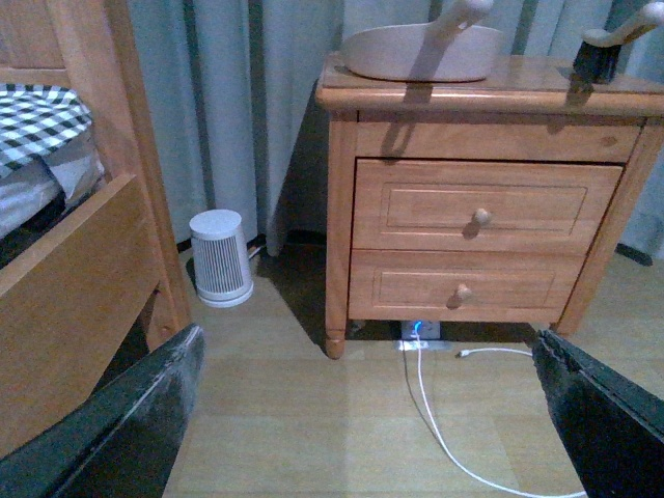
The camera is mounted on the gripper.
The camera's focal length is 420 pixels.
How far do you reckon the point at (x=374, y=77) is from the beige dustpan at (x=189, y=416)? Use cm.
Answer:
No beige dustpan in view, so I can't say.
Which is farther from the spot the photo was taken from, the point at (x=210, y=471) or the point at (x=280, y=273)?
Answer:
The point at (x=280, y=273)
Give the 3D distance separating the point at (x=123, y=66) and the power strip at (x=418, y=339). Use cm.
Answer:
Approx. 66.3 cm
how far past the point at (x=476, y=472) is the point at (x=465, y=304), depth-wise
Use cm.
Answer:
Approx. 9.3 cm
